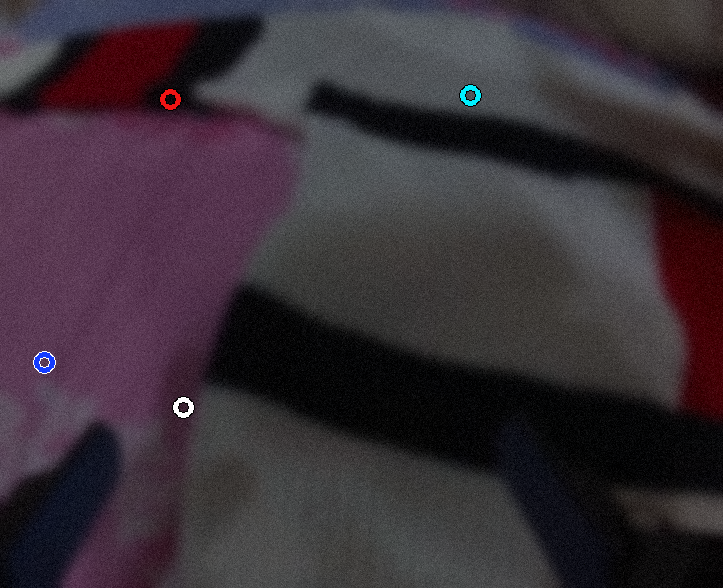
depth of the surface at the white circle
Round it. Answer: Approximately 22 cm.
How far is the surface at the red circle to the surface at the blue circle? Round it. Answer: The distance is about 23 cm.
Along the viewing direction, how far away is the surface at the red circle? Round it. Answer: That's 34 cm.
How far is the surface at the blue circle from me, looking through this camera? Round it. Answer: Around 22 cm.
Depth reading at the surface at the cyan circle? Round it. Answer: Depth: 33 cm.
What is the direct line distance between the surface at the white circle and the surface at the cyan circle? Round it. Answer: 29 cm or so.
